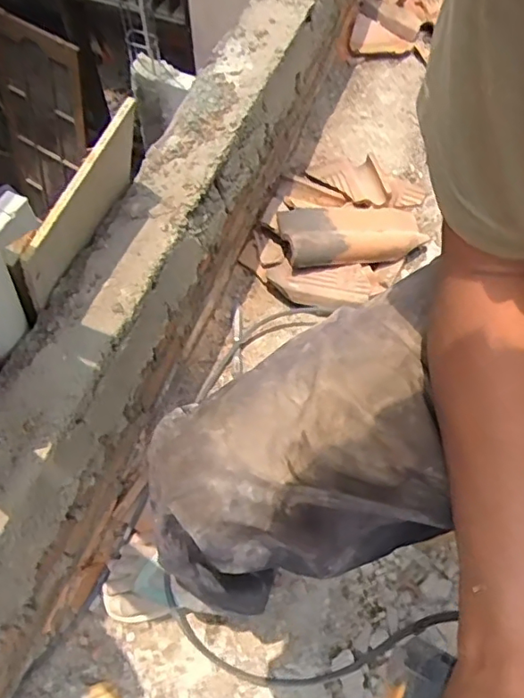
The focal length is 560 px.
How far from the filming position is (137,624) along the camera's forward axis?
0.83 metres

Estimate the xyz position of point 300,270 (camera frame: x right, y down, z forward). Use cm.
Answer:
(7.3, -14.9, 105.7)

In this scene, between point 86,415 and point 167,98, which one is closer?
point 86,415

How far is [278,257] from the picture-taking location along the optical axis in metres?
1.08

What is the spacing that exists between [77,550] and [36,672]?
7.14 inches

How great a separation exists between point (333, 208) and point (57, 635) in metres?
0.87

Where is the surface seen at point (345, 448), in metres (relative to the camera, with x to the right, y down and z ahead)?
(0.056, 0.067, 0.377)

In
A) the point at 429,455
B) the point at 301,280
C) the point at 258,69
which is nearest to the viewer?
the point at 429,455

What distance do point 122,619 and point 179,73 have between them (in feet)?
7.18

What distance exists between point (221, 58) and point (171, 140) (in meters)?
0.19

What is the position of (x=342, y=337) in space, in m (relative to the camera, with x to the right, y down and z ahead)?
(0.058, -0.008, 0.401)

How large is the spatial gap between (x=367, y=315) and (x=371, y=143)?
976mm

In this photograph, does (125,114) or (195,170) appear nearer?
(125,114)

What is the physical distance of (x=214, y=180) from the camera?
2.617ft

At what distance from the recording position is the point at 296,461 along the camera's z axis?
0.37 meters

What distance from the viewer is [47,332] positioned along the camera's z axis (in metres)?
0.67

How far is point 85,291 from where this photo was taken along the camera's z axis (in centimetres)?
69.7

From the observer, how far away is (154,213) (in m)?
0.75

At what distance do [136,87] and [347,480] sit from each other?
95.13 inches

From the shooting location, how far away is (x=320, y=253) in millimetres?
1041

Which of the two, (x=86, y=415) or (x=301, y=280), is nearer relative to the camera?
(x=86, y=415)

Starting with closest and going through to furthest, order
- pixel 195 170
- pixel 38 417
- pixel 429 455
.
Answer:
pixel 429 455, pixel 38 417, pixel 195 170

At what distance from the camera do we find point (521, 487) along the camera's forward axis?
312mm
